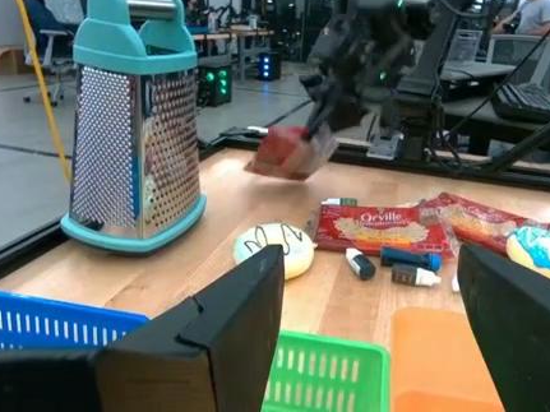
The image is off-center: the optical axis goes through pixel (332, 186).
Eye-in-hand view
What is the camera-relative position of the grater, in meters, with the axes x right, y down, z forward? (-0.193, 0.013, 0.409)
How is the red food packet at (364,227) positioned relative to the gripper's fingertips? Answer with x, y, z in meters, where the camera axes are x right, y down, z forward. (0.029, 0.032, 0.403)
